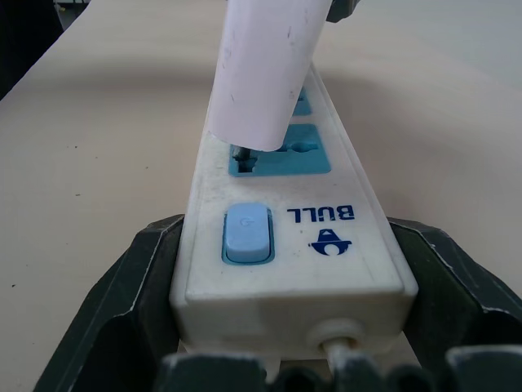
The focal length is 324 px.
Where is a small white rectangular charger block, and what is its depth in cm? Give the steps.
Pixel: (261, 69)
Endpoints: (218, 61), (305, 77)
Size in the image = √((305 - 218)² + (77 - 61)²) = 88 px
Real size ≈ 2.2 cm
Distance from the camera = focal length × real size / size in the image = 324 × 2.2 / 88 = 8.1 cm
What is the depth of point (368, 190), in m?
0.090
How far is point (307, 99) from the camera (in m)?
0.137
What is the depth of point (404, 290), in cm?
6.7
